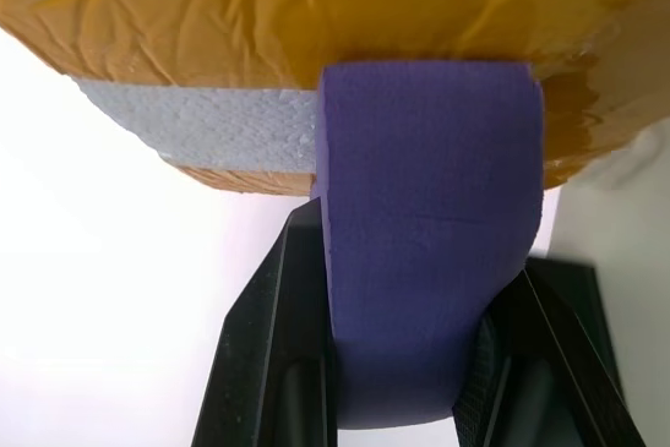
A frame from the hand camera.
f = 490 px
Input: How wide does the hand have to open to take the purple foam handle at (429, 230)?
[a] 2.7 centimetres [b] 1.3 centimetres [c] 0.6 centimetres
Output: a
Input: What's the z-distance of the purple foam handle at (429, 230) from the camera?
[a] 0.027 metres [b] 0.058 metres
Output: b
